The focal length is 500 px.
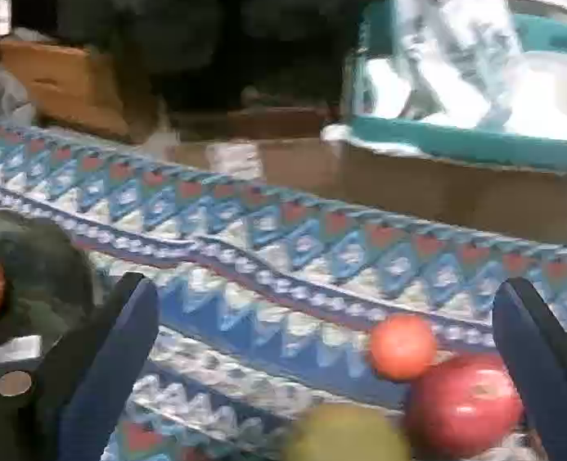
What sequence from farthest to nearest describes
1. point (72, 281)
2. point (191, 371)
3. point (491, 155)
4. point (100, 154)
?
point (491, 155)
point (100, 154)
point (72, 281)
point (191, 371)

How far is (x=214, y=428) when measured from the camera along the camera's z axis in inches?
11.91

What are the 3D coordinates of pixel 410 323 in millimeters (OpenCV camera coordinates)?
(80, 61, 315)

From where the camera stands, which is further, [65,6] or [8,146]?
[65,6]

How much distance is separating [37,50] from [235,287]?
0.81m

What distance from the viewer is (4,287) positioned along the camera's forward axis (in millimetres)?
382

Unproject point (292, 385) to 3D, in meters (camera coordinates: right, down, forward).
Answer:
(0.005, 0.104, 0.329)

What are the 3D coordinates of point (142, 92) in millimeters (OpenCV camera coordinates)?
(-283, -267, 951)

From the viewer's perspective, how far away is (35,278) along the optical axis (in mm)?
377

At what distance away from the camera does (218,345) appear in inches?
13.19

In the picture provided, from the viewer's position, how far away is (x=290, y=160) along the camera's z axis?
0.79 metres

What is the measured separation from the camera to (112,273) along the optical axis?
393 millimetres

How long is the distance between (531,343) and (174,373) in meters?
0.27

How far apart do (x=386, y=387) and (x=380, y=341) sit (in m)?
0.04

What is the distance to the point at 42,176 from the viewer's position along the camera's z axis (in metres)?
0.45

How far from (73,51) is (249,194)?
0.67 metres

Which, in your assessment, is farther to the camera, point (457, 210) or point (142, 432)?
point (457, 210)

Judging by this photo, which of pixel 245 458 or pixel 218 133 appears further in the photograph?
pixel 218 133

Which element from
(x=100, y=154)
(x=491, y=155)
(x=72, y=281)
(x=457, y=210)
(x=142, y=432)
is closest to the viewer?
(x=142, y=432)

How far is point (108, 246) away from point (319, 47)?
427 mm

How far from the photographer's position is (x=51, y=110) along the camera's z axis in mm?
991

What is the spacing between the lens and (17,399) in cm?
7.3

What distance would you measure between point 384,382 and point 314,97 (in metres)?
0.65
